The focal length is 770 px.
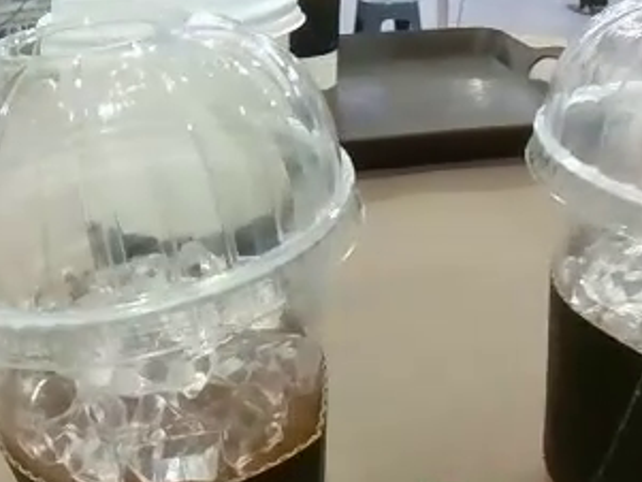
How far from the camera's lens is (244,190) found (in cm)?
11.5

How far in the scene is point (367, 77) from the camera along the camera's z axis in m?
0.701

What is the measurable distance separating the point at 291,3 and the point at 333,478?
16.6 centimetres

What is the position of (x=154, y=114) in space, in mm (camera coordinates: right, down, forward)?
(-25, -19, 113)

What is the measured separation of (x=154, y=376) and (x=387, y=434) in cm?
18.9

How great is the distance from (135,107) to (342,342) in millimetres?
247

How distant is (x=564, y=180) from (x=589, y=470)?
7.5 cm

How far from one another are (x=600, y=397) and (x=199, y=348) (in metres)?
0.098

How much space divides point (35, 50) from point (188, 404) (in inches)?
2.55

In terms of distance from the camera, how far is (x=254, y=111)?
120 millimetres

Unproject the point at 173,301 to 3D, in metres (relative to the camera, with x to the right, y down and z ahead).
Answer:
(-0.021, 0.009, 0.109)

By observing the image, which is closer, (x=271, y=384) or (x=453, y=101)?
(x=271, y=384)

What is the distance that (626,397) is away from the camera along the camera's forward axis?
16.0 centimetres

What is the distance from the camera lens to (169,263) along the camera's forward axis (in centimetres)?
11.2

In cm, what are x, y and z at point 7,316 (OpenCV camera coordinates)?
(-4.6, 1.1, 10.7)

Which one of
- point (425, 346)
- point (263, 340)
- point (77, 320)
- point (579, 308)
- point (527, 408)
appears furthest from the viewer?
point (425, 346)

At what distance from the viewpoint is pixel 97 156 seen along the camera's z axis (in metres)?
0.111

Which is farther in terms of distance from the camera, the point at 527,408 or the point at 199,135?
the point at 527,408

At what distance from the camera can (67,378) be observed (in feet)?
0.386

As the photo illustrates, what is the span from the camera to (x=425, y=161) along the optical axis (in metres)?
0.517

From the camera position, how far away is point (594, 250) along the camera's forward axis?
0.557 ft

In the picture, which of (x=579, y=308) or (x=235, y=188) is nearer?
(x=235, y=188)

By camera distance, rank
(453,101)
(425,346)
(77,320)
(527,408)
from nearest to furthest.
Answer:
(77,320)
(527,408)
(425,346)
(453,101)
